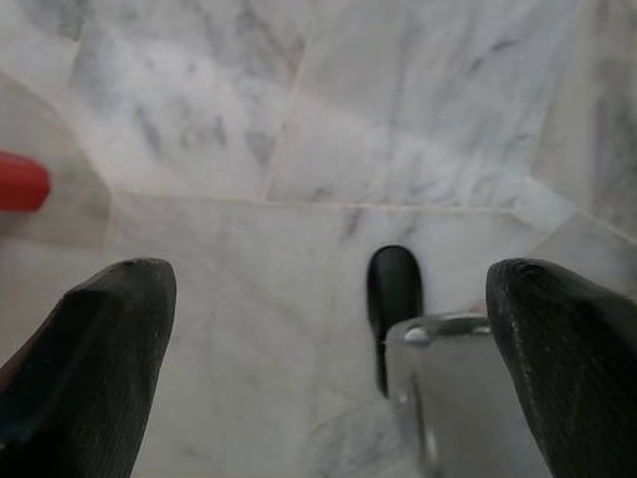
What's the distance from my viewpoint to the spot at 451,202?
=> 0.660 meters
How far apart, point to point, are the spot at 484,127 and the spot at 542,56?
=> 0.114 meters
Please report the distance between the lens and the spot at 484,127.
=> 0.659 meters
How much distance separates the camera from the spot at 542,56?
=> 0.656 meters
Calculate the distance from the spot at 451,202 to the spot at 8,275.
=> 0.655 meters
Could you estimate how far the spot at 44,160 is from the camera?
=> 0.726 meters
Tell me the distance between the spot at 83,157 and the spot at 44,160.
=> 0.065 meters
